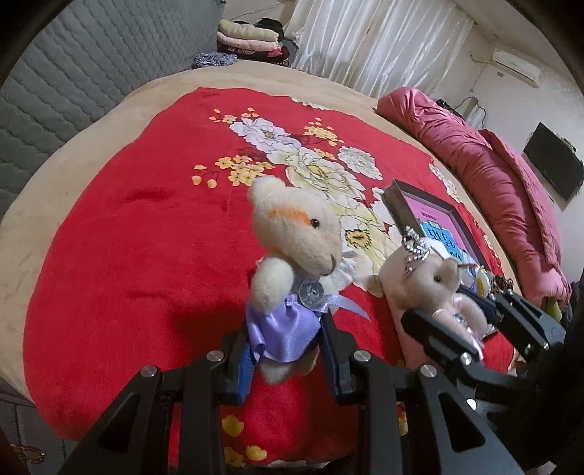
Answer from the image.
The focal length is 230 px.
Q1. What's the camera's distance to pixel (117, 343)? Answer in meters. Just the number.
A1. 0.126

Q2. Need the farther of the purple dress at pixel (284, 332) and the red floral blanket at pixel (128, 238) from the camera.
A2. red floral blanket

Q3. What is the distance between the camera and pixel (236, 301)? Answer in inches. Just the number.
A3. 7.4

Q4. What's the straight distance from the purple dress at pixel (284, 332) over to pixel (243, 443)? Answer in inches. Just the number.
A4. 4.7

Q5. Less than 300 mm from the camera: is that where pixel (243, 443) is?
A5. Yes.

